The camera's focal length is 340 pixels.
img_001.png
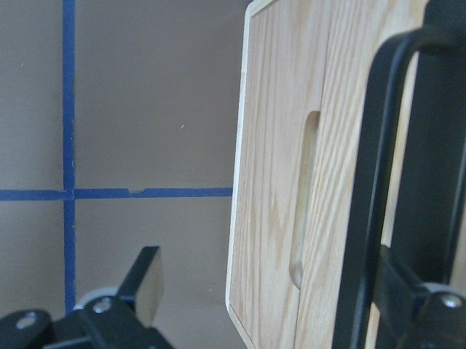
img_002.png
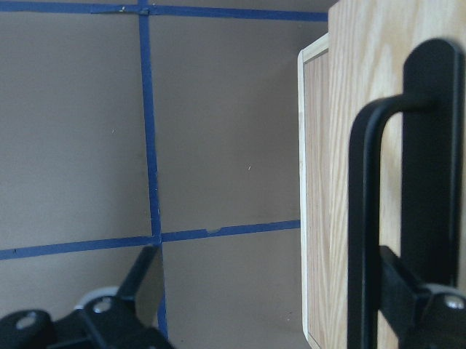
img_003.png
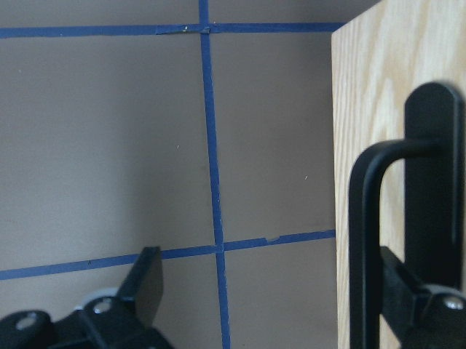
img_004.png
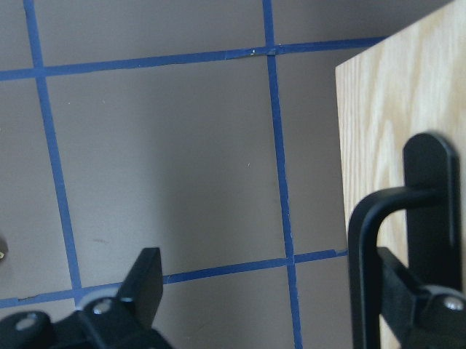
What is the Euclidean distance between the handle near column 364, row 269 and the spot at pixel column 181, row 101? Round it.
0.28 m

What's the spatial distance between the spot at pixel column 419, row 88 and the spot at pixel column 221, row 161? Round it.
0.24 m

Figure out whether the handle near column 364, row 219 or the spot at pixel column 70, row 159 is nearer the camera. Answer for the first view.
The handle near column 364, row 219

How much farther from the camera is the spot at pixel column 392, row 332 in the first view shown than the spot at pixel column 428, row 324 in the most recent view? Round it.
0.03 m

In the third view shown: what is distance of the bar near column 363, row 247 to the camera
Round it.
0.13 m

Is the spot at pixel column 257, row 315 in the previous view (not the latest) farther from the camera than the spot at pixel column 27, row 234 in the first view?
Yep

